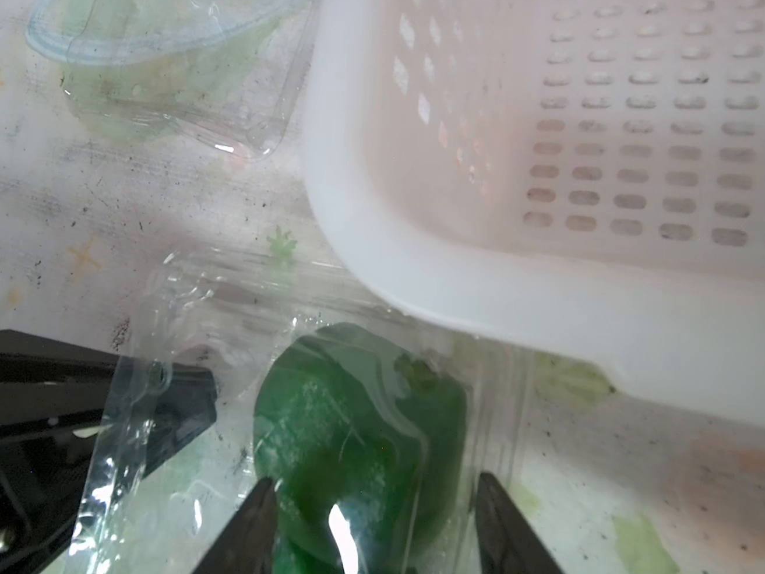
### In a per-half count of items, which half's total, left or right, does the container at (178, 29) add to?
Left.

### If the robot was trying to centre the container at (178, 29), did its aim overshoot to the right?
Yes.

